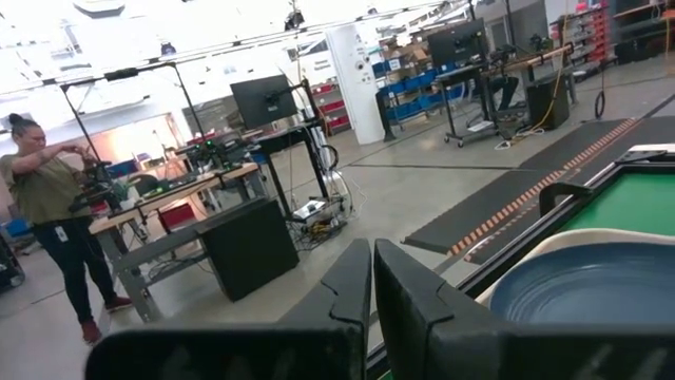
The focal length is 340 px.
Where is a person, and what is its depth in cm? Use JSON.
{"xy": [47, 201], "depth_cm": 252.1}
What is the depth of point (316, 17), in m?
5.491
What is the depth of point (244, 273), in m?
2.524
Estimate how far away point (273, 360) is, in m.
0.035
